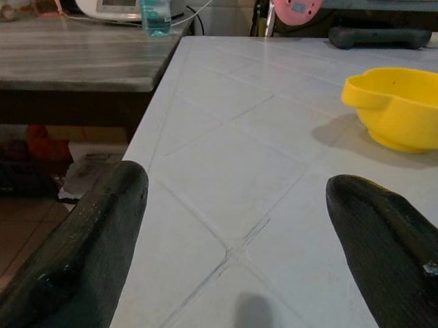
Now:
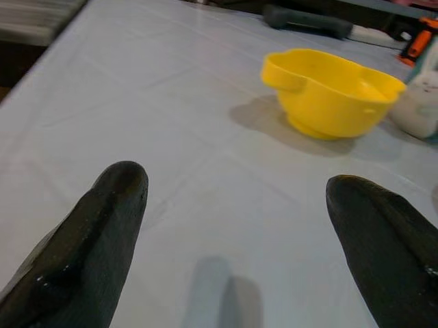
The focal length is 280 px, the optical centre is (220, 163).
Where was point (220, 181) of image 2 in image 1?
[313, 194]
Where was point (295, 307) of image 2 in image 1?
hidden
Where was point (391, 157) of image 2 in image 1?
out of view
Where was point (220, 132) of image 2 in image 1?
[305, 152]
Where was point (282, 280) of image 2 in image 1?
hidden
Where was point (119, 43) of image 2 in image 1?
[205, 82]
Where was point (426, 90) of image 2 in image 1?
out of view
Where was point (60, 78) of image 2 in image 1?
[167, 116]
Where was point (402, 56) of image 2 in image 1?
out of view
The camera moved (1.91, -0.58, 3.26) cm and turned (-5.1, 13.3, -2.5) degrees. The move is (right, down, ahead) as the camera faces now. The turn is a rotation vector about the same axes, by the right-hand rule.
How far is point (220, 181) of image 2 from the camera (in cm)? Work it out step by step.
Same point in image 1: (313, 194)
Lens distortion: small
Without the rotation = (313, 194) rotated by (5.1, -13.3, 2.5) degrees = (244, 170)
Parallax in x = 244 - 220 = 24 px
Pixels from centre = 244 - 220 = 24 px
Depth = (focal length * move right - pixels from centre * move ahead) / parallax = (280 * 1.91 - 24 * 3.26) / 24 = (534.8 - 78.24) / 24 = 456.56 / 24 = 19.0 cm
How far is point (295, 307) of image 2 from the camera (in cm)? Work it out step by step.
Same point in image 1: hidden, so can't triangulate
Depth ~ 13.6 cm
